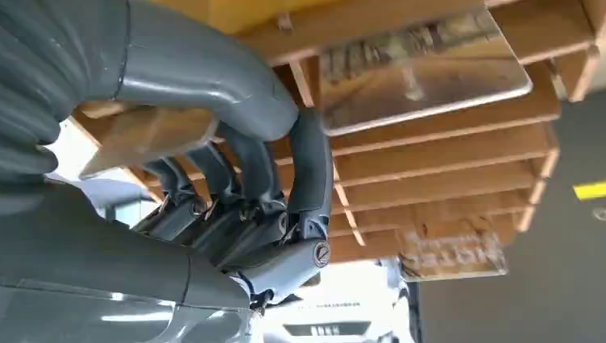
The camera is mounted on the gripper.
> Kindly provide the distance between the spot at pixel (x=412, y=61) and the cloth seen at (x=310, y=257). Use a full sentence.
I can't tell, because I don't see any cloth.
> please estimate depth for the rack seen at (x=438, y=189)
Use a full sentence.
In camera coordinates, the rack seen at (x=438, y=189) has a depth of 19.3 centimeters.
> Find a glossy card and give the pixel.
(x=420, y=68)
